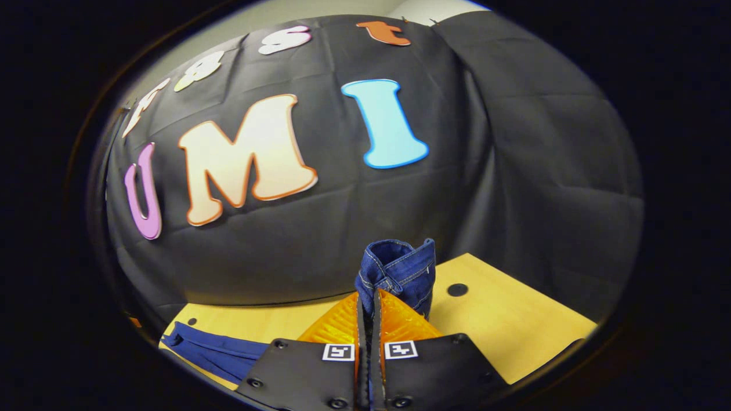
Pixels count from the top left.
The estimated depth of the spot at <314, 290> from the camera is 42.6cm.
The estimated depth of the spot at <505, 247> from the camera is 53.3cm.
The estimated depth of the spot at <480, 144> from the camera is 51.0cm.
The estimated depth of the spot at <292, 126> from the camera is 35.5cm.
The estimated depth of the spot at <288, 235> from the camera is 39.2cm.
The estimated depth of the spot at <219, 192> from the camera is 32.9cm.
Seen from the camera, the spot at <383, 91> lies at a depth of 39.9cm.
